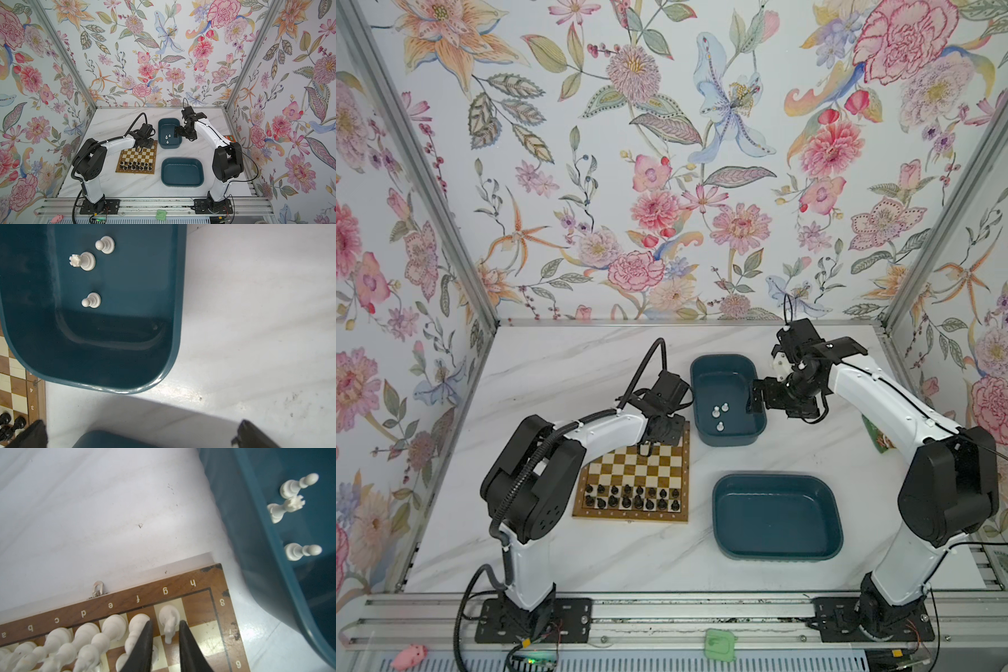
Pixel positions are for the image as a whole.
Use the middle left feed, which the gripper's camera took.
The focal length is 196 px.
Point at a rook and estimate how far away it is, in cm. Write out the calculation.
Location: (83, 260)
Edges: (71, 255), (95, 264)
Apparent size = √((95 - 71)² + (264 - 255)²) = 26 px
True size ≈ 2.7 cm
Distance = focal length × true size / apparent size = 196 × 2.7 / 26 = 20.4 cm
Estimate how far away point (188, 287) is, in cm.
19.5
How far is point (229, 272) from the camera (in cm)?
18.2
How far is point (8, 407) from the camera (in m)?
0.279
